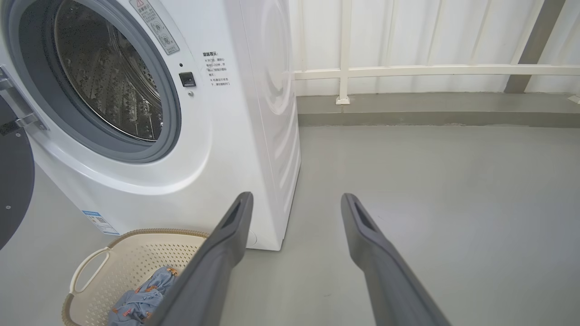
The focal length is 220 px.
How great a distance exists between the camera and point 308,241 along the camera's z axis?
601 mm

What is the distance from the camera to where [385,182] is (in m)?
0.749

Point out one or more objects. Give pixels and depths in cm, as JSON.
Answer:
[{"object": "low grey kerb", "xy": [431, 110], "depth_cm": 99.9}, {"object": "white panelled wall", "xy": [431, 31], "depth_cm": 90.6}, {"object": "white rail", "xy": [431, 70], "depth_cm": 97.0}]

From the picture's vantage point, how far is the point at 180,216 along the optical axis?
540 mm

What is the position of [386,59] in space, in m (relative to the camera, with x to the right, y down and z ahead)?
(0.442, -0.462, 0.990)

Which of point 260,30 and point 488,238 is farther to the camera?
point 488,238

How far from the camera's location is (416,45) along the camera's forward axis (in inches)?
37.44

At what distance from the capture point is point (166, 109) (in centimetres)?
37.7

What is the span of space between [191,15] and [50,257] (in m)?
0.854

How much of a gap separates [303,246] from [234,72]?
1.513 feet

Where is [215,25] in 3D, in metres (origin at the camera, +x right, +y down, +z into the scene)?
(-0.088, -0.169, 0.273)

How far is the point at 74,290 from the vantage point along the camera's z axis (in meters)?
0.417

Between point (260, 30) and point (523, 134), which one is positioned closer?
point (260, 30)

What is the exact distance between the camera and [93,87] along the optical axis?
0.511 meters

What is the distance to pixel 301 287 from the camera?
50.6 cm

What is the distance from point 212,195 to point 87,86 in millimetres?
386

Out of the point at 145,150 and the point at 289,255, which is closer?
the point at 145,150

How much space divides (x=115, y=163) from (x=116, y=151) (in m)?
0.035
